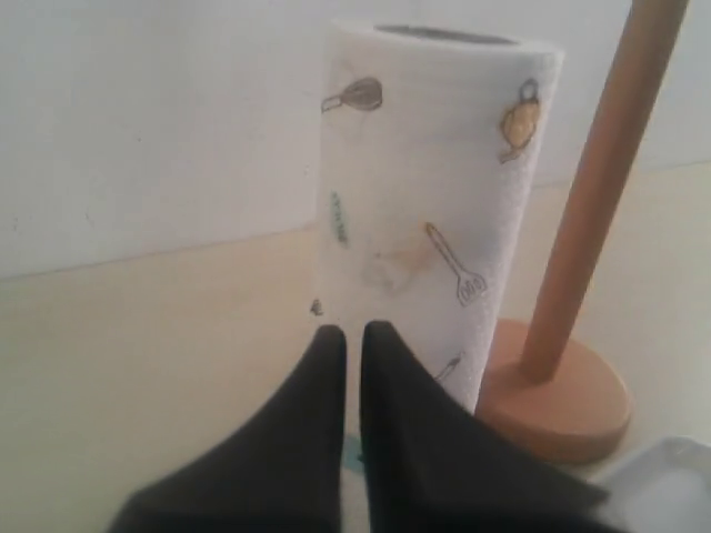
Operator: Identify the one closer to the camera: the spot at (x=344, y=184) or the spot at (x=30, y=93).
Robot: spot at (x=344, y=184)
Operator: Depth reading at the spot at (x=259, y=166) (inches)? Just the number.
Robot: 20.7
Operator: Tell me which of the spot at (x=250, y=404) and the spot at (x=624, y=330) sits nearer to the lens.
Robot: spot at (x=250, y=404)
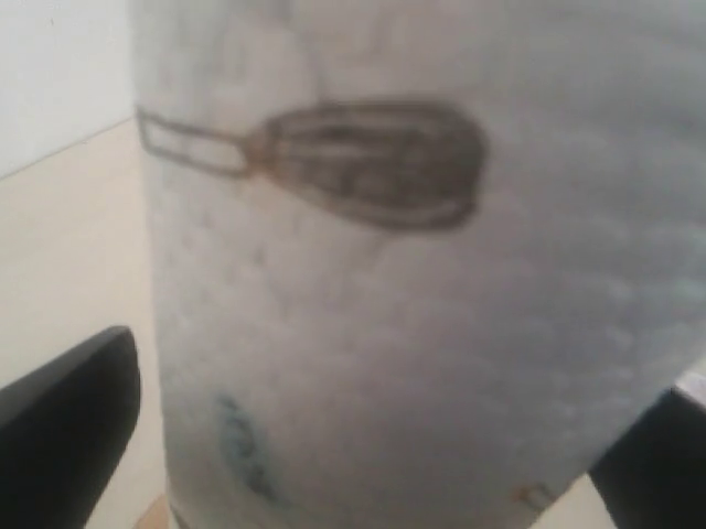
Operator: Identify the one closer to the camera: the spot at (x=29, y=25) or the spot at (x=44, y=169).
Robot: spot at (x=29, y=25)
Operator: Depth reading at the spot at (x=32, y=169) (inches)? Just the number.
Robot: 16.0
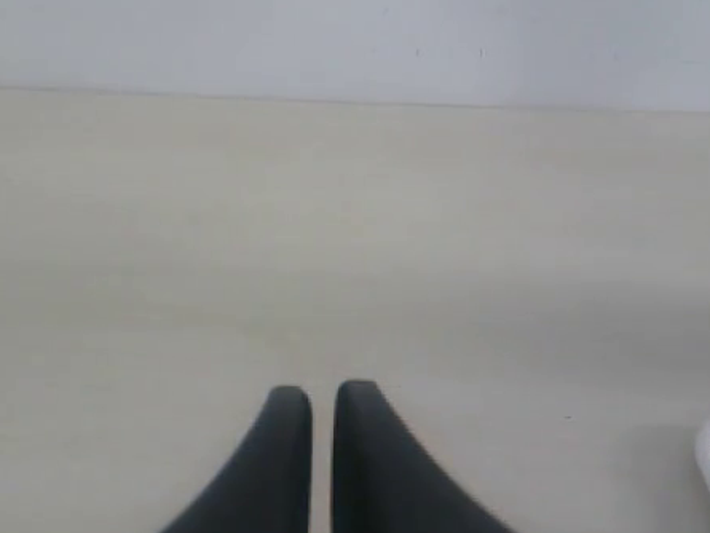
Operator: Identify the one closer to the camera: the spot at (x=361, y=296) or the spot at (x=53, y=374).
Robot: spot at (x=53, y=374)
Operator: Depth reading at the spot at (x=525, y=485) (inches)? Just the number.
Robot: 13.4
